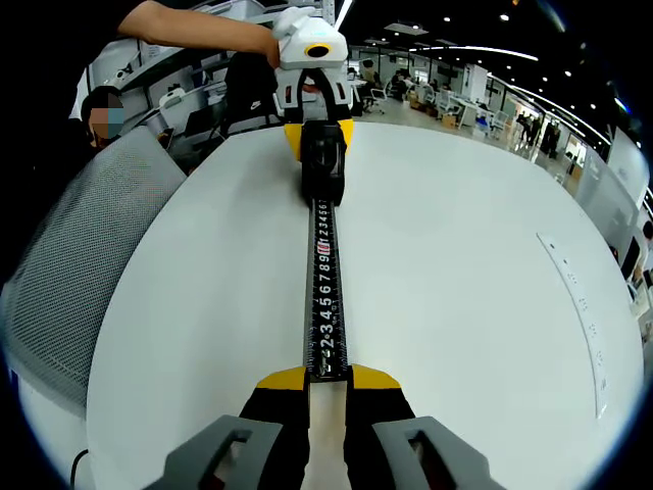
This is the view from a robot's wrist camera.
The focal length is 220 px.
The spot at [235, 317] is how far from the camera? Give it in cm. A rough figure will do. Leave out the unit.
15
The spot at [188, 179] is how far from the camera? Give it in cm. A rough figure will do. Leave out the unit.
31
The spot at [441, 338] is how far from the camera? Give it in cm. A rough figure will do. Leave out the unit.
14
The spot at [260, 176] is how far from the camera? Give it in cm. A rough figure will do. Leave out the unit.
29
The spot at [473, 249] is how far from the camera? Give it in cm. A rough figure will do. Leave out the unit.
19
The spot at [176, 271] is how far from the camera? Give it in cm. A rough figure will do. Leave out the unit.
18
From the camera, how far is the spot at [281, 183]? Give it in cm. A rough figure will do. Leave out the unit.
27
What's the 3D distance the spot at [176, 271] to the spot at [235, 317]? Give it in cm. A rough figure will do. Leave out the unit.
9
